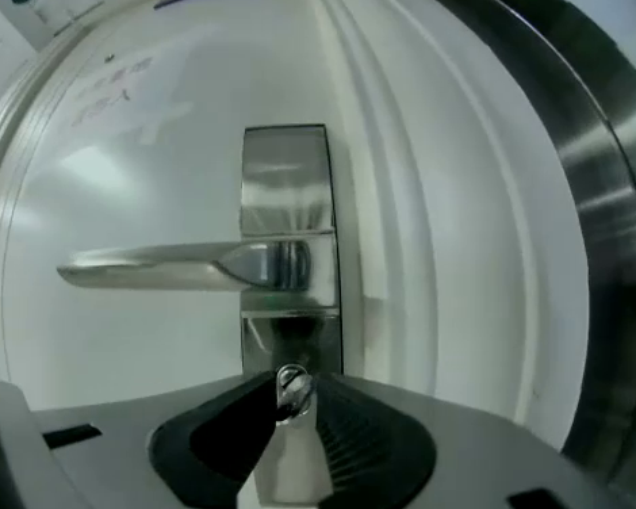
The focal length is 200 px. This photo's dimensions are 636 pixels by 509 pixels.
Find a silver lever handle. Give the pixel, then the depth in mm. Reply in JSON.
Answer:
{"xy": [187, 267], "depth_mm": 69}

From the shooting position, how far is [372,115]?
13.7 cm

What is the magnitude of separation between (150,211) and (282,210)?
0.117 metres

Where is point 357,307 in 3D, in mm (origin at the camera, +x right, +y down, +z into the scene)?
(28, 36, 136)

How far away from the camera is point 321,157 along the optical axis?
0.497ft

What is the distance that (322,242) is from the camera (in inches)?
5.37

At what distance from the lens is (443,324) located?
0.106 meters

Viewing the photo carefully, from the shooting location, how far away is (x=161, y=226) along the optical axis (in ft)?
0.458

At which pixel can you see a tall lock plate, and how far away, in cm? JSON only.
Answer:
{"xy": [288, 186], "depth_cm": 14.5}

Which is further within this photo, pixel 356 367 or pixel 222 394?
pixel 356 367

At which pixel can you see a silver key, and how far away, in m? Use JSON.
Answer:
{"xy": [283, 455], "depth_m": 0.106}

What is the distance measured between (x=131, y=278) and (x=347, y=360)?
0.440ft

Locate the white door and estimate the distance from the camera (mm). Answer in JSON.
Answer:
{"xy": [131, 145], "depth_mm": 153}

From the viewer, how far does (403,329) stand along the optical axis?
0.354 ft

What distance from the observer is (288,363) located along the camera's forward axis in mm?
117

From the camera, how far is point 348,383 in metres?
0.090

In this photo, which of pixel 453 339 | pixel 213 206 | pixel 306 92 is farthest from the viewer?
pixel 306 92

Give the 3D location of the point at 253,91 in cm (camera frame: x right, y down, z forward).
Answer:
(-6.0, -16.6, 17.2)

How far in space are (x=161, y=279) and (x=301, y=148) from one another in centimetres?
13.6

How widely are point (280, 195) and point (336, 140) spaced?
0.070m

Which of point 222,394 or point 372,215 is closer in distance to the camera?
point 222,394
